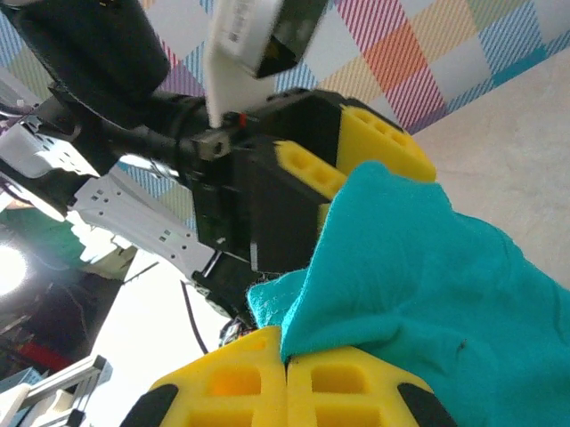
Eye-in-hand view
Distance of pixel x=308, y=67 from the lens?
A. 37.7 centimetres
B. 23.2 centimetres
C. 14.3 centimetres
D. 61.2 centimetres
D.
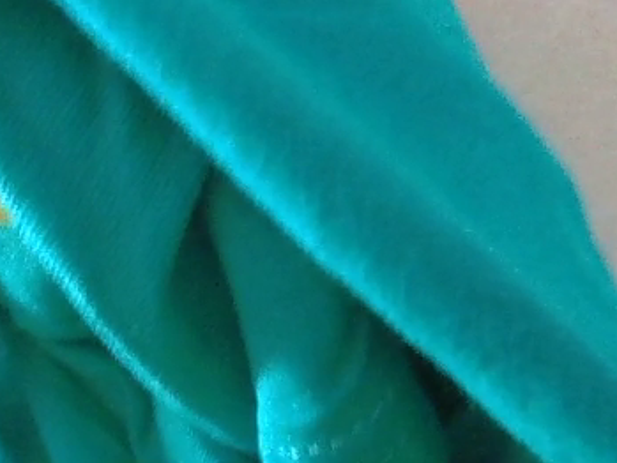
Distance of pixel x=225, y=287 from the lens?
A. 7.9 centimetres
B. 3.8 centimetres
A.
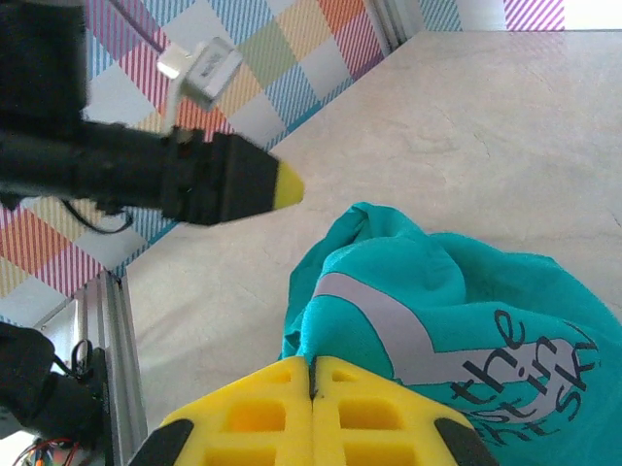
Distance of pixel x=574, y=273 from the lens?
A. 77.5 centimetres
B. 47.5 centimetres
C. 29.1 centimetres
C.
